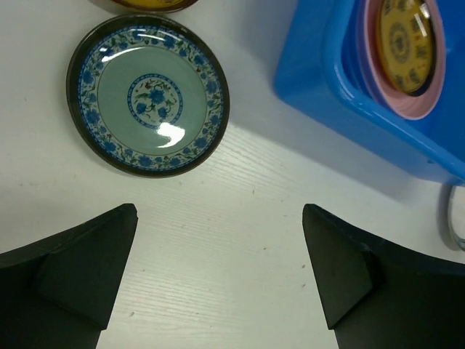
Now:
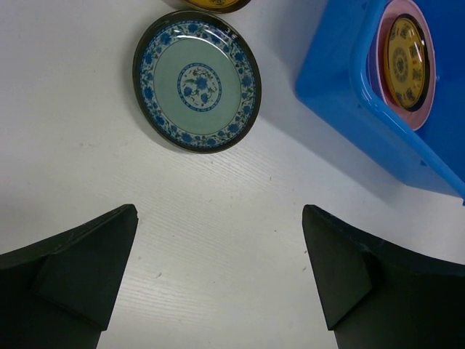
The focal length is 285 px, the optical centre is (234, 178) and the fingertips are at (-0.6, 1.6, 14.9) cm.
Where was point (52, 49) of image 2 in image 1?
out of view
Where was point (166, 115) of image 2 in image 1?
[118, 138]
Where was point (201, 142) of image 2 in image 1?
[163, 164]
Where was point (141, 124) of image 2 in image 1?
[89, 153]
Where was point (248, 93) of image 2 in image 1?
[215, 100]
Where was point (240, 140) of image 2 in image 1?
[209, 156]
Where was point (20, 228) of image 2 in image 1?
out of view
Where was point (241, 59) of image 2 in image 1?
[202, 63]
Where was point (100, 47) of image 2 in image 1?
[29, 72]
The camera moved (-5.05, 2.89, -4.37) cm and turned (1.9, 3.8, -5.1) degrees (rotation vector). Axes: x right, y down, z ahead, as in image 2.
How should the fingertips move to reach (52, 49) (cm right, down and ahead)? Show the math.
Match in image 1: out of view, so can't triangulate
Depth by eye ~ 25.2 cm
Right of the camera ~ -16.3 cm
Down from the camera ~ -11.6 cm
Offset = (right, down, depth) - fingertips = (-16.3, -11.6, 25.2) - (-0.6, 1.6, 14.9) = (-15.7, -13.2, 10.3) cm
Between the fingers? no
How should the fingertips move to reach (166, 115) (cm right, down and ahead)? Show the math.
Match in image 1: (118, 138)
Lens distortion: small
Corrected for the turn = (118, 138) rotated by (-1.9, -3.8, 5.1) degrees = (100, 135)
Shift in x = 100 - 166 = -66 px
Pixels from centre = 100 - 234 = -134 px
Depth = (focal length * move right - pixels from centre * move ahead) / shift = (285 * (-5.05) - (-134) * (-4.37)) / (-66) = (-1439.25 - 585.58) / (-66) = -2024.83 / (-66) = 30.7 cm
Right of the camera = (x - centre x) * depth / focal length = (166 - 234) * 30.7 / 285 = -7.3 cm
Down from the camera = (y - centre y) * depth / focal length = (115 - 178) * 30.7 / 285 = -6.8 cm
Offset = (right, down, depth) - fingertips = (-7.3, -6.8, 30.7) - (-0.6, 1.6, 14.9) = (-6.7, -8.4, 15.8) cm
Between the fingers? no
